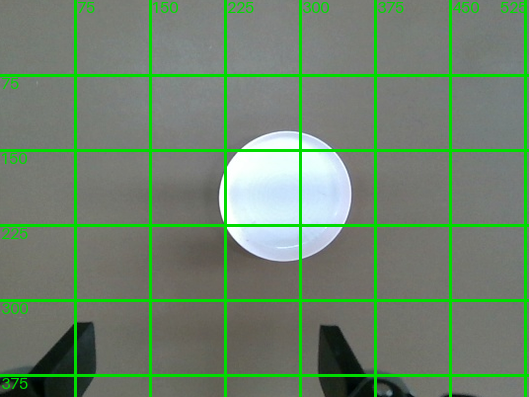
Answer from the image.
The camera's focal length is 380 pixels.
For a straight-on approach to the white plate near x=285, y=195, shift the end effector 87 millimetres to the right and 14 millimetres up.
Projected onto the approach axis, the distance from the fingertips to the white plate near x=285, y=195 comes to 388 millimetres.
